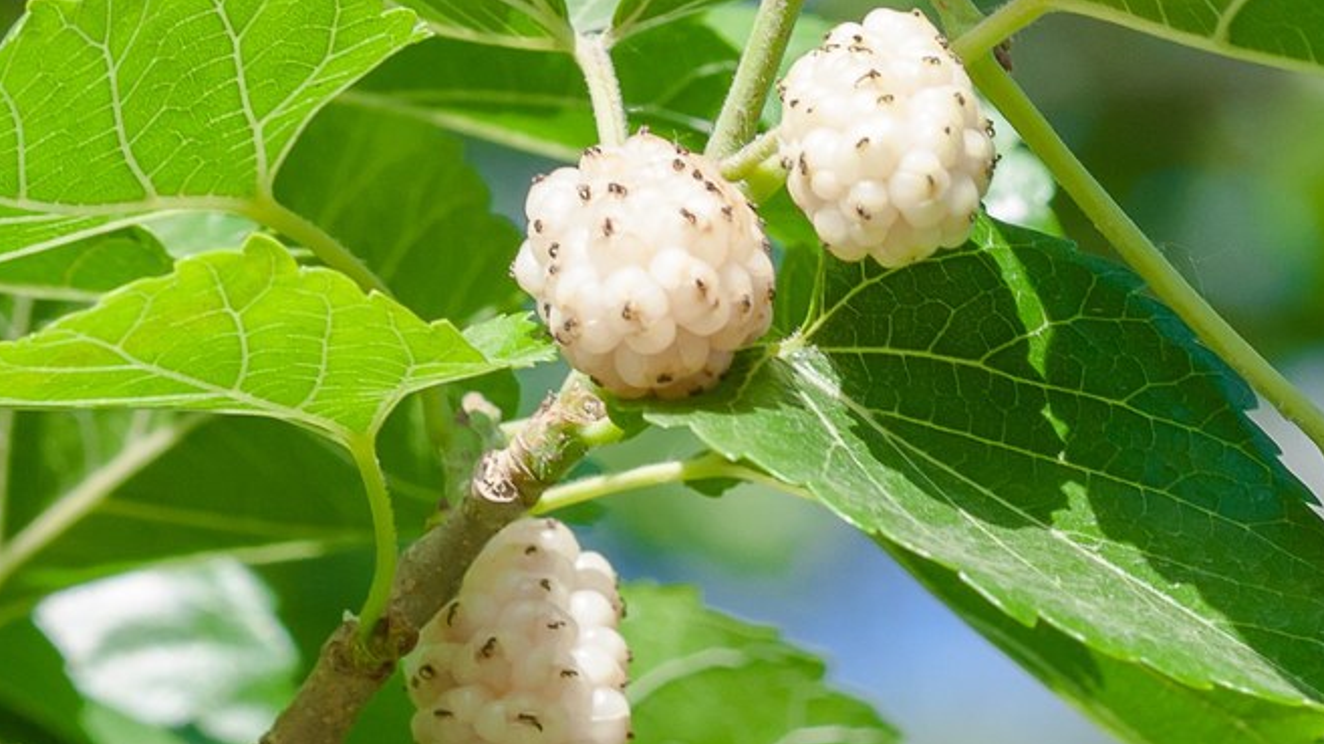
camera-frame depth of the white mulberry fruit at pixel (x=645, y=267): 22.4 centimetres.
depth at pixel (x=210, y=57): 23.3 centimetres.
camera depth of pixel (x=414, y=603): 24.3 centimetres.
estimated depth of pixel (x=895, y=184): 22.4 centimetres.
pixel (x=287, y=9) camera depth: 23.0 centimetres.
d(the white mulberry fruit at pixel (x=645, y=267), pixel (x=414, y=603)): 3.4 centimetres.
